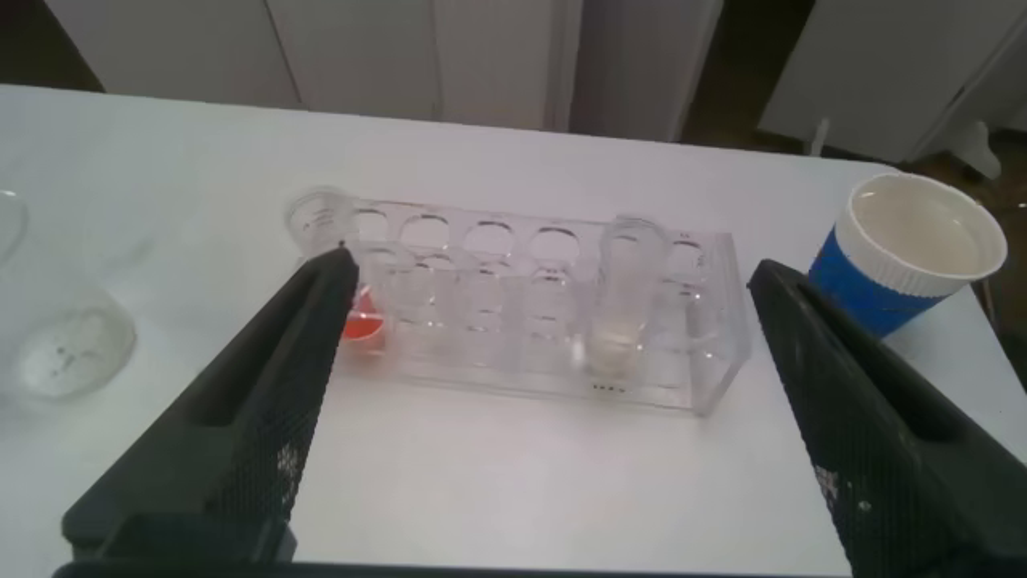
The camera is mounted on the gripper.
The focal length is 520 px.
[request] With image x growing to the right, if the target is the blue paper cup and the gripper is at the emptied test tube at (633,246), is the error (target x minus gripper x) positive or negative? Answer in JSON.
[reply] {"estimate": "positive"}
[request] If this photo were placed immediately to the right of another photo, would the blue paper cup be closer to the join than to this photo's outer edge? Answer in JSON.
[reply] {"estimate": "no"}
